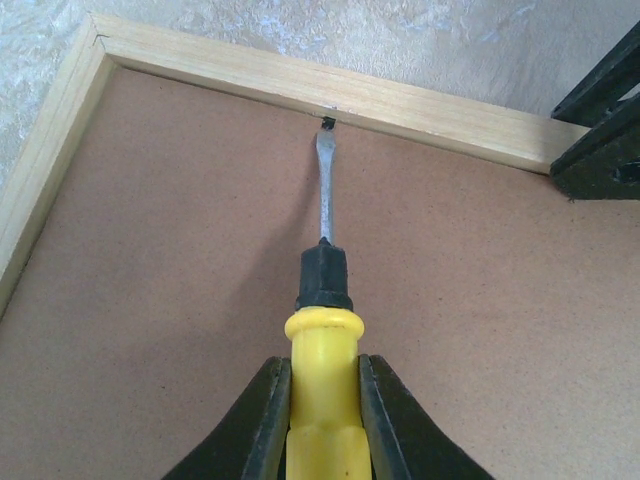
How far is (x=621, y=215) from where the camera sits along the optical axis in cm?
12.1

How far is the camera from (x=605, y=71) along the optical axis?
0.105 m

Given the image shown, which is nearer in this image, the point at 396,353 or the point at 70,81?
the point at 396,353

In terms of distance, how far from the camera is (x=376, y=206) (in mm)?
130

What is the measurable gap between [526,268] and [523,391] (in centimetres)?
3.7

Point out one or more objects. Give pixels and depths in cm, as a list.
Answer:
- yellow-handled flat-blade screwdriver (321, 290): 9.5 cm

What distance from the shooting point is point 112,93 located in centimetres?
15.2

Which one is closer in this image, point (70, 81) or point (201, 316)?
point (201, 316)

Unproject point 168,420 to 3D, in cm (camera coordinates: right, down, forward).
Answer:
(-4.9, 5.8, 12.5)

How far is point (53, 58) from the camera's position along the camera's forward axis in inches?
6.39

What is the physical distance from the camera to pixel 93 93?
0.505ft

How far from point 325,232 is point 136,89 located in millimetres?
100

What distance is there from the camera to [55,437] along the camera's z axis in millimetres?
127

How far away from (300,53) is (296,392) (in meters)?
0.125

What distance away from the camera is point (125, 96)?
15.1cm

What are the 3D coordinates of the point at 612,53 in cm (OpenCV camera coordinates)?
(8.0, -5.2, 10.7)

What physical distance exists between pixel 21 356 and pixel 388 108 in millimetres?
152
